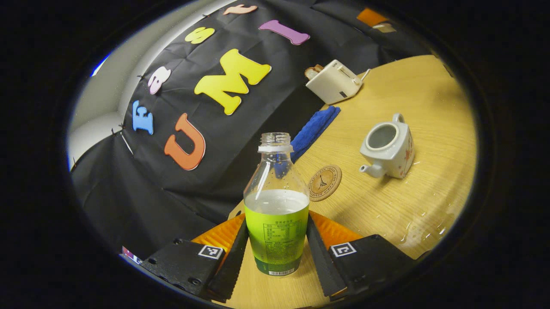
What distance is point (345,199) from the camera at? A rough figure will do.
169 mm
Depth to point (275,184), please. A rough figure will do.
102 mm
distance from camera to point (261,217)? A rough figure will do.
95 mm
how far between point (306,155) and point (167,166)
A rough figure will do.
758 mm
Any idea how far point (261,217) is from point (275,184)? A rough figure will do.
32 mm
